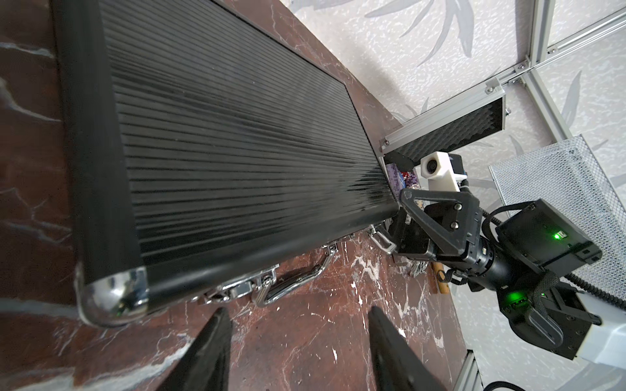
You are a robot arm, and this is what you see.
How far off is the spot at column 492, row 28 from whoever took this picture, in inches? Around 22 in.
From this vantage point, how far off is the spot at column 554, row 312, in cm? 25 cm, roughly.
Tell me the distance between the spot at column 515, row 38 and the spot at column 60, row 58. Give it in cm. ~88 cm
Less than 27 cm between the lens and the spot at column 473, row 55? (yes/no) No.
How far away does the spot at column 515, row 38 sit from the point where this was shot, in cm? 58 cm.
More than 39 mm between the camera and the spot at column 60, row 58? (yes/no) Yes.
